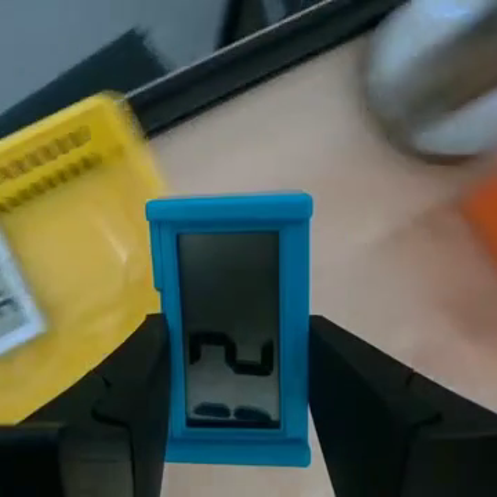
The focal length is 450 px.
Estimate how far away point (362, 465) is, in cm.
7.4
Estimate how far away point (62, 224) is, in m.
0.243
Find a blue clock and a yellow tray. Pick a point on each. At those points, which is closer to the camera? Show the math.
Blue clock: pixel (229, 325), depth ≈ 10.1 cm
Yellow tray: pixel (87, 262), depth ≈ 24.1 cm
Depths: 10.1 < 24.1
Closer to the camera: blue clock
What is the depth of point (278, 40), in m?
0.256
